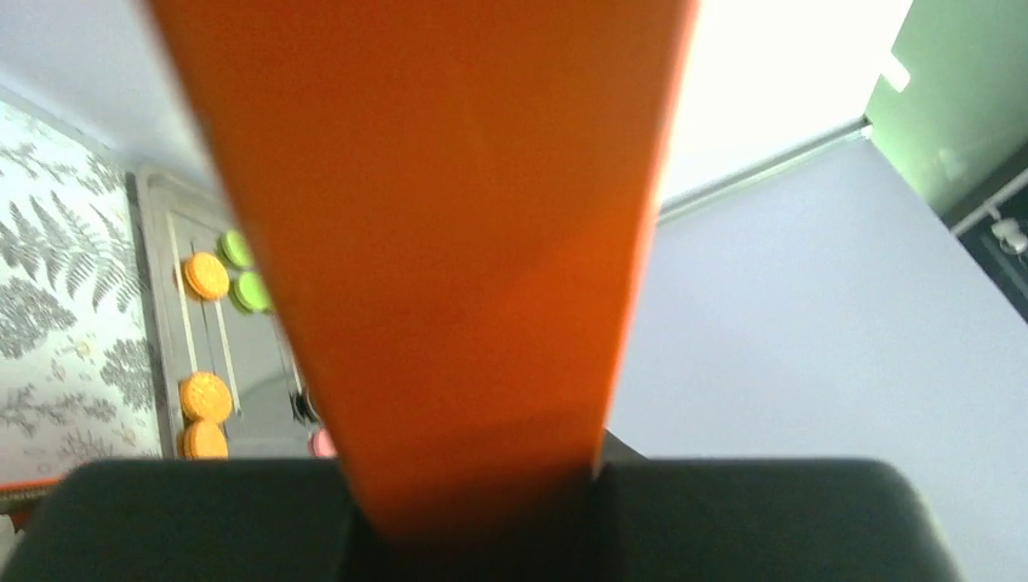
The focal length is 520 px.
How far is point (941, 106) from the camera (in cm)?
224.5
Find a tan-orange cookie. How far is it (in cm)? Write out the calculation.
Location: (205, 445)
Opposite edges: (183, 440), (224, 440)
Size in pixels = 224 − 183 = 41 px
Physical size ≈ 3.4 cm
Depth = focal length × physical size / size in pixels = 520 × 3.4 / 41 = 43.1 cm
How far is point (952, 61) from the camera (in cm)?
207.8
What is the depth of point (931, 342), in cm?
82.8
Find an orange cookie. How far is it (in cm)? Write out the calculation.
Location: (205, 397)
Opposite edges: (181, 397), (230, 397)
Size in pixels = 230 − 181 = 49 px
Physical size ≈ 4.2 cm
Depth = focal length × physical size / size in pixels = 520 × 4.2 / 49 = 44.6 cm
